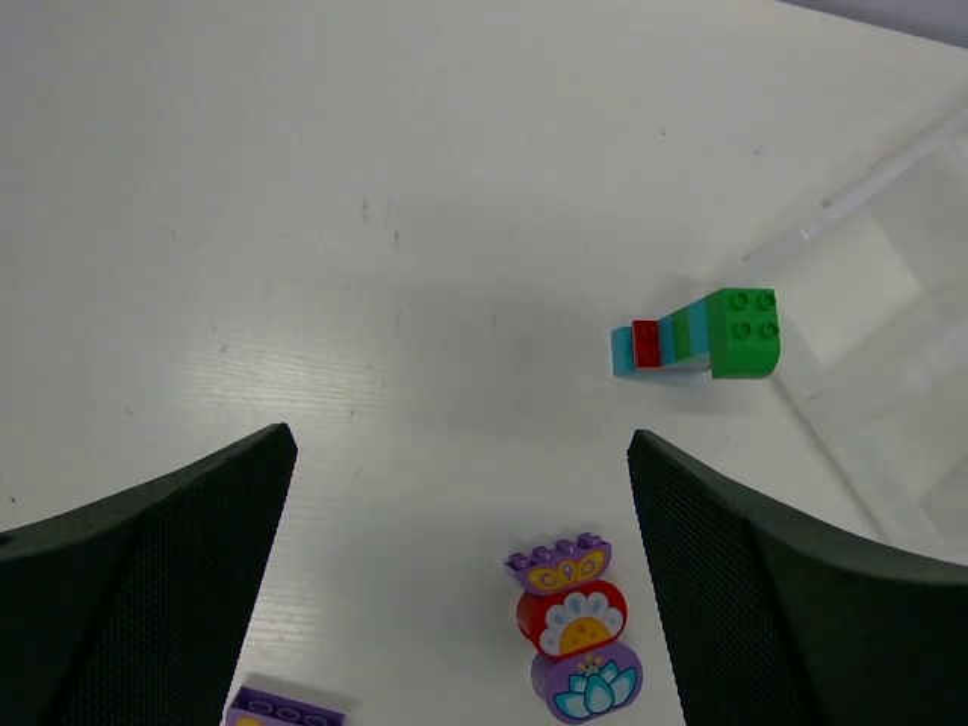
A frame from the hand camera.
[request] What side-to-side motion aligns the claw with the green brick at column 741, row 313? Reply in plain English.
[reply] Centering the tool tip on the green brick at column 741, row 313 calls for a sideways translation of 142 mm to the right.
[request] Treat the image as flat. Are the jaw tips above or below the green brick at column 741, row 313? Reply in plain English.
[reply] In the image, the jaw tips are below the green brick at column 741, row 313.
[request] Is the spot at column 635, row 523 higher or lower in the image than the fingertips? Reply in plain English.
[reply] The spot at column 635, row 523 is lower in the image.
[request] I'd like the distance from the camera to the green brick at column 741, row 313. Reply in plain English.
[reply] Relative to the camera, the green brick at column 741, row 313 sits at a depth of 314 mm.
